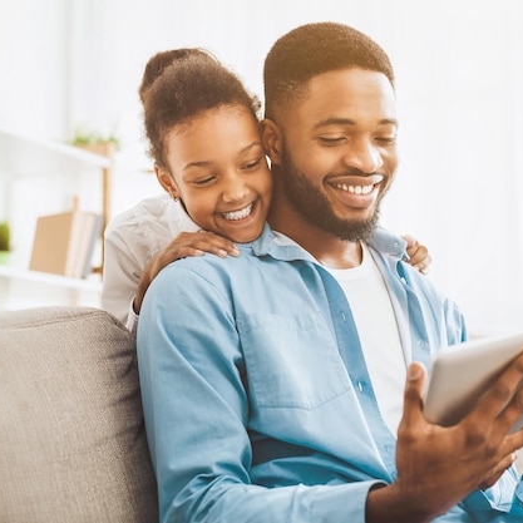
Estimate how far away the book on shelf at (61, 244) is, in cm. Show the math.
Edges: (72, 211), (61, 276)
Physical size ~ 23.5 cm
Size in pixels = sqrt((72 - 61)**2 + (276 - 211)**2) = 66 px
Focal length ~ 860 px
Depth = focal length * physical size / size in pixels = 860 * 23.5 / 66 = 306.2 cm
